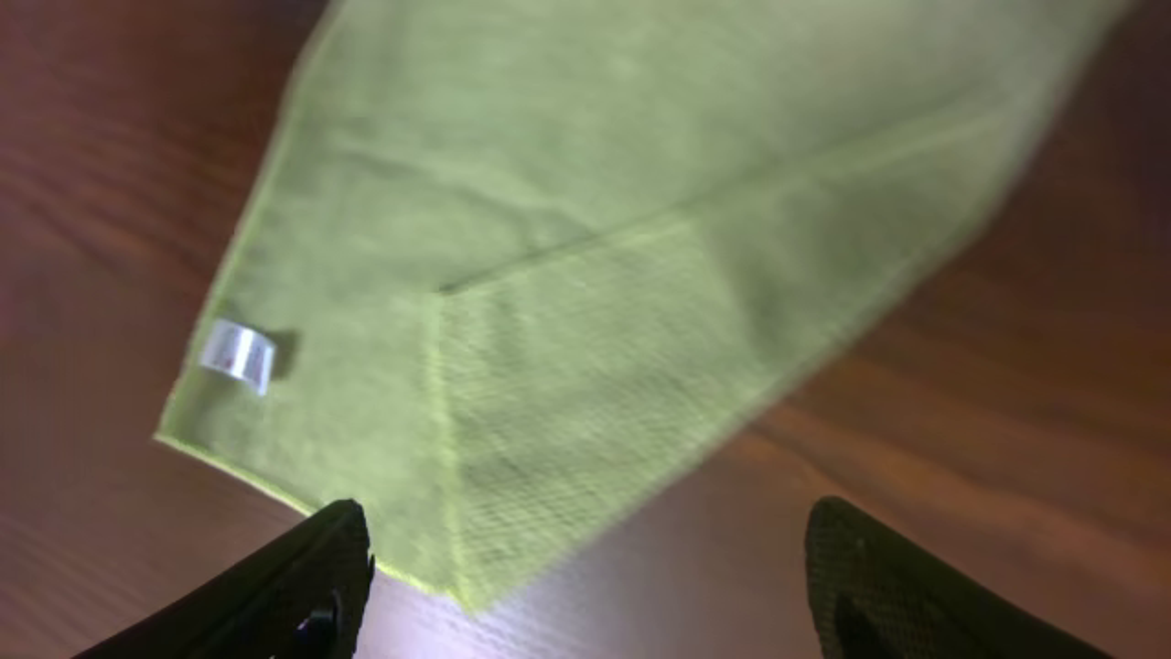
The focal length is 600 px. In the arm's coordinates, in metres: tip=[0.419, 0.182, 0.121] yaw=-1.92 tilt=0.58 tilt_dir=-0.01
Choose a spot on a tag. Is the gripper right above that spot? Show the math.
Tag: at (238, 356)
Where the gripper would land: (654, 460)
Offset right in the image ≈ -0.182 m
Offset up in the image ≈ 0.039 m
Image right, in the arm's axes = (cos(yaw), sin(yaw)) = (cos(-1.92), sin(-1.92)) = (-0.342, -0.940)
Image up, in the arm's axes = (-sin(yaw), cos(yaw)) = (0.940, -0.342)
Move = offset right × image right + offset up × image up = -0.182 × (-0.342, -0.940) + 0.039 × (0.940, -0.342) = (0.099, 0.158) m
New position = tip + move = (0.419, 0.182) + (0.099, 0.158) = (0.518, 0.340) m
Length of the move = √(0.099² + 0.158²) = 0.186 m
Lined up (within 0.02 m)? 0.186 ≥ 0.02, so no
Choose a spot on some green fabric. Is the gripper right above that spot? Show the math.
Green fabric: at (608, 198)
Where the gripper would land: (654, 460)
Offset right in the image ≈ -0.017 m
Offset up in the image ≈ 0.099 m
Image right, in the arm's axes = (cos(yaw), sin(yaw)) = (cos(-1.92), sin(-1.92)) = (-0.342, -0.940)
Image up, in the arm's axes = (-sin(yaw), cos(yaw)) = (0.940, -0.342)
Move = offset right × image right + offset up × image up = -0.017 × (-0.342, -0.940) + 0.099 × (0.940, -0.342) = (0.099, -0.018) m
New position = tip + move = (0.419, 0.182) + (0.099, -0.018) = (0.518, 0.164) m
Length of the move = √(0.099² + (-0.018)²) = 0.101 m
Lined up (within 0.02 m)? 0.101 ≥ 0.02, so no
